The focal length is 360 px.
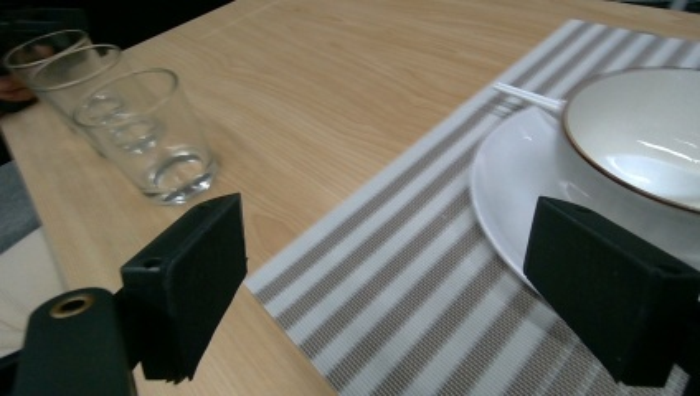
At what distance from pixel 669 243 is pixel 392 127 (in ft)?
0.68

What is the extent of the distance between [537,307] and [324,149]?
7.82 inches

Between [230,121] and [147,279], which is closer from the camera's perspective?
[147,279]

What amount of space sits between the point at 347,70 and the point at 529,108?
0.20 m

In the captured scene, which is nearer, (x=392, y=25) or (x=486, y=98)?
(x=486, y=98)

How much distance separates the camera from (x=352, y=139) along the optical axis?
12.42 inches

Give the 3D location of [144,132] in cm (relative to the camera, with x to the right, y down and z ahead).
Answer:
(-13.8, -4.4, 24.0)

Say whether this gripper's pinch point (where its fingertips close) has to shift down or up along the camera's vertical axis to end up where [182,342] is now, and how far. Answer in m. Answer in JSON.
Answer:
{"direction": "down", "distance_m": 0.020}

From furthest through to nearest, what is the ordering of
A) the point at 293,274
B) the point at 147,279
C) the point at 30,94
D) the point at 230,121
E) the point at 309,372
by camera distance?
the point at 30,94 > the point at 230,121 > the point at 293,274 > the point at 309,372 > the point at 147,279

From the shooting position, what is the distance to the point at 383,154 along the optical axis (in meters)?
0.30

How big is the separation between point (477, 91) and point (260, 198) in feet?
0.73

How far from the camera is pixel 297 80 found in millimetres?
396

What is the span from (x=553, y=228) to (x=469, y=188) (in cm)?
17.9

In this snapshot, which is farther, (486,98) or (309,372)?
(486,98)

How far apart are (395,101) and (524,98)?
112 mm

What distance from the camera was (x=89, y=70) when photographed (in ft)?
1.06

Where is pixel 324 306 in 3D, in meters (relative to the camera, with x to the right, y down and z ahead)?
(-0.015, 0.065, 0.216)

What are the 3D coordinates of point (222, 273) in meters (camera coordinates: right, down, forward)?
(-0.029, 0.017, 0.082)

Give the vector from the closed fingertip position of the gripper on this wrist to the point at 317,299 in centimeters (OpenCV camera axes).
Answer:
(-2.8, 5.6, 10.7)

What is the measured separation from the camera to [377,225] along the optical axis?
250 millimetres

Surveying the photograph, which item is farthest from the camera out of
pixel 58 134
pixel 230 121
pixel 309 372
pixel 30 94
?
pixel 30 94

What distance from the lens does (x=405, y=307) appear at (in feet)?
0.68

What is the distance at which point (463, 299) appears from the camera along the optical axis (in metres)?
0.21

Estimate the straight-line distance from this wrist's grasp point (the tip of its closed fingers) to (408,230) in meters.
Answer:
0.14

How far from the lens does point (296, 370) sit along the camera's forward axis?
0.19m

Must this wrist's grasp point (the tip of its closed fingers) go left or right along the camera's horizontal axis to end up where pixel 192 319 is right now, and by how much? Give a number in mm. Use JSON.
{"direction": "left", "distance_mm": 40}

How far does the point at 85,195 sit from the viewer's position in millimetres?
315
